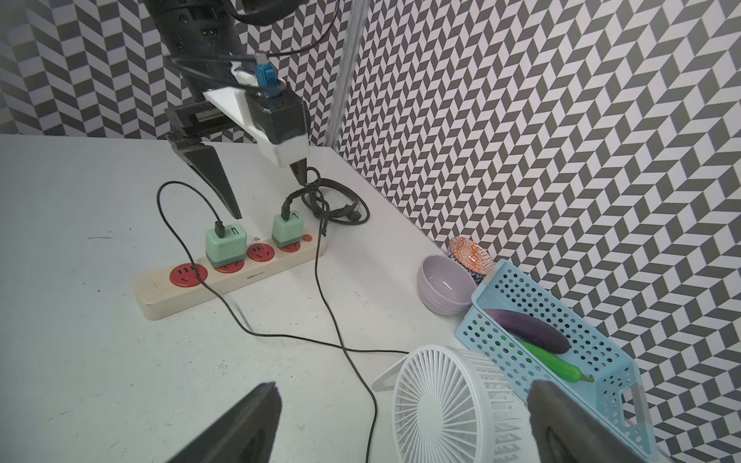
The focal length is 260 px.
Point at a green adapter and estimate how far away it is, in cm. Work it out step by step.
Position in the image: (225, 244)
Edge pixels: (225, 225), (228, 264)
Apparent size = √((228 - 225)² + (264 - 225)²) = 39 px
Actual size ≈ 5.1 cm
Depth = focal length × actual size / apparent size = 260 × 5.1 / 39 = 34.0 cm
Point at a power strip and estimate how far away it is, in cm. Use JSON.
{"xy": [248, 276], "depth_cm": 37.2}
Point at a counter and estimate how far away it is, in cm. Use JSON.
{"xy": [81, 321], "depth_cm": 27.1}
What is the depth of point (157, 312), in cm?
29.4
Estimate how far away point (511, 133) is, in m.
0.52
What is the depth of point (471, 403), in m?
0.22
